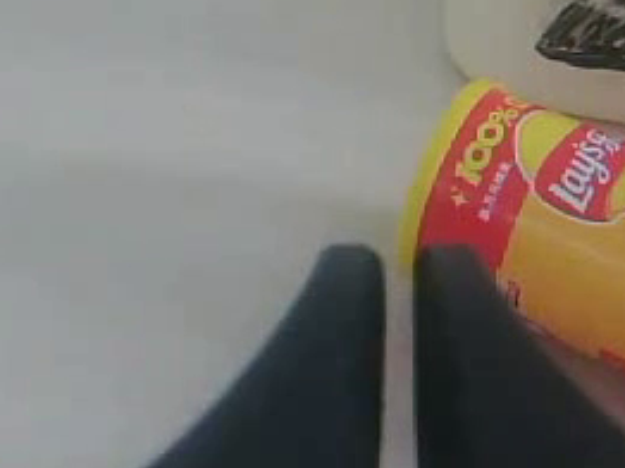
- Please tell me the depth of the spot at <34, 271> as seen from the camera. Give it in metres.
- About 0.412 metres
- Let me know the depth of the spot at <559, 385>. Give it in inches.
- About 3.4 inches
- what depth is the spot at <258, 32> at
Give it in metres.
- About 0.536 metres
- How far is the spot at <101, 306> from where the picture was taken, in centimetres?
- About 40.0 centimetres
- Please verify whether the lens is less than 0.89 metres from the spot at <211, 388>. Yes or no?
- Yes
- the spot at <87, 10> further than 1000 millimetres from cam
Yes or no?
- No
